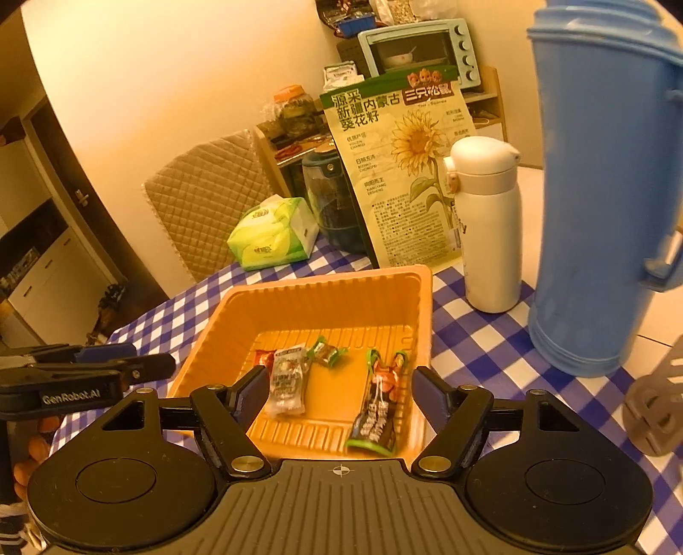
The camera depth at the long packet at <380, 401> is 27.5 centimetres.
In this image, the depth of the spot at <217, 334> is roughly 37.7 centimetres.
Taking depth into account, the spot at <421, 338> and the long packet at <380, 401> are 6.8 centimetres apart.
The camera depth at the silver packet at <288, 382> is 32.4 centimetres.
Looking at the spot at <345, 335> and the spot at <164, 297>, the camera sits closer to the spot at <345, 335>.
